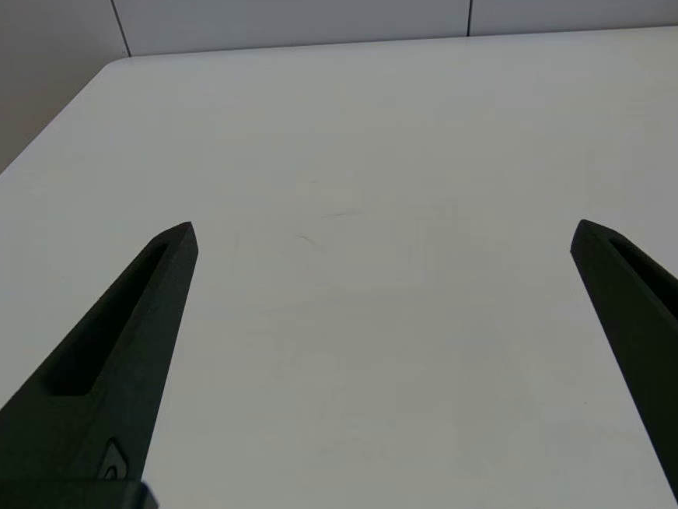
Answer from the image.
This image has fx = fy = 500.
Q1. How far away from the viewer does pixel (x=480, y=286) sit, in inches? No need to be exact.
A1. approx. 11 in

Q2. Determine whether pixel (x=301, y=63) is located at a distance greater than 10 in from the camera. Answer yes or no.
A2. yes

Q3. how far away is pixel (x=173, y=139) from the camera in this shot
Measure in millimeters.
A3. approx. 438 mm

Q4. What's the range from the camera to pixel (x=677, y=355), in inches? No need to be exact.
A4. approx. 3 in

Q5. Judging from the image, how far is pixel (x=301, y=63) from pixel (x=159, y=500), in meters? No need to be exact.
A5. approx. 0.48 m

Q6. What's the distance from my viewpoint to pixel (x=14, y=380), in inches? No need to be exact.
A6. approx. 10 in

